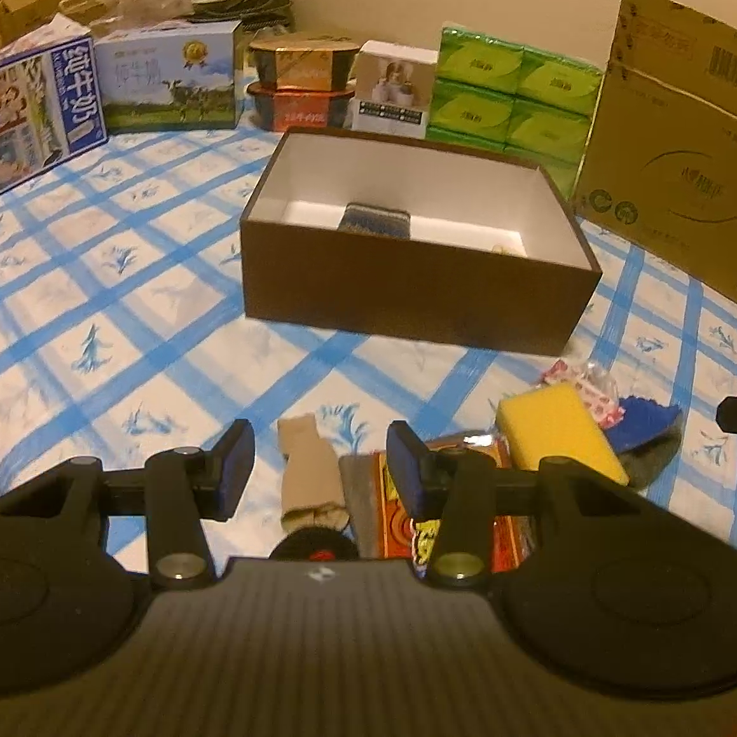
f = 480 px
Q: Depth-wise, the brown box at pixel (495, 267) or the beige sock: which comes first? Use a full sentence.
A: Of the brown box at pixel (495, 267) and the beige sock, the one in front from the camera's view is the beige sock.
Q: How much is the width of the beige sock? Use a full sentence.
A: In reality, the beige sock is 41 millimetres wide.
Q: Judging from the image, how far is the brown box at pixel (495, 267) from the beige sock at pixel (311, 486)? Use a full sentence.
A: The distance of the brown box at pixel (495, 267) from the beige sock at pixel (311, 486) is about 240 millimetres.
